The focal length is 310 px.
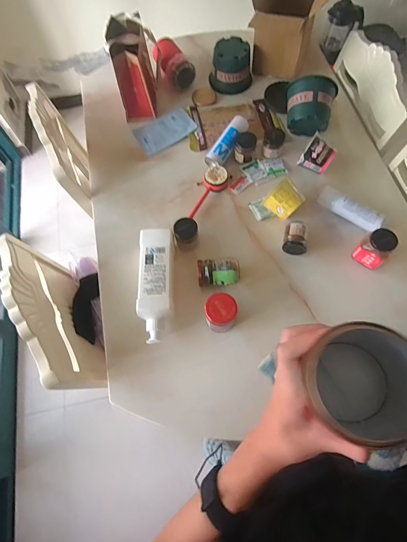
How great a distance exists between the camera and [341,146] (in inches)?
43.22

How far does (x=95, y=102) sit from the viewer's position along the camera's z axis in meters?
0.998

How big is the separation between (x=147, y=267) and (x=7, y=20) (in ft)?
5.813

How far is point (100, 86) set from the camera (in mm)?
1046

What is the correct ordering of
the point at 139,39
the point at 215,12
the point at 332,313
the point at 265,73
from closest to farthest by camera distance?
the point at 332,313 → the point at 139,39 → the point at 265,73 → the point at 215,12

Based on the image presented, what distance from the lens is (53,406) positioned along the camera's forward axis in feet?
4.422

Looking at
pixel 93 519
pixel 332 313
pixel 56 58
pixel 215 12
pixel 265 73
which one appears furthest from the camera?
pixel 215 12

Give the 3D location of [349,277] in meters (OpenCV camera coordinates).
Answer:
(0.358, 0.015, 0.769)

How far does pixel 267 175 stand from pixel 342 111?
42.3 cm

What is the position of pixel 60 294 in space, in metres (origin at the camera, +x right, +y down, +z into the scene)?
(-0.369, 0.060, 0.810)

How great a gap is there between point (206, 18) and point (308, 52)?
1.598 meters

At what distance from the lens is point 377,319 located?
0.729 m

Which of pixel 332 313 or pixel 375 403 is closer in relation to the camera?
pixel 375 403

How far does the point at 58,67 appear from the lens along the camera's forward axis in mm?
1820

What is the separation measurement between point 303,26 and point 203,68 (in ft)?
1.067

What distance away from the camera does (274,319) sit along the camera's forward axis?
2.424 feet

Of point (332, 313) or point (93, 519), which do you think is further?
point (93, 519)

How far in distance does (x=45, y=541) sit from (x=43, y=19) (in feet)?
7.891

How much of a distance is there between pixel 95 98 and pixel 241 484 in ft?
3.600

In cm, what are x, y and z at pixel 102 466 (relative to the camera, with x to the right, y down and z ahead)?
(-41.0, 79.6, 127.9)

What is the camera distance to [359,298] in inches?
29.55

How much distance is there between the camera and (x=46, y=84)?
72.37 inches

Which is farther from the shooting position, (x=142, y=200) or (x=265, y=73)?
(x=265, y=73)
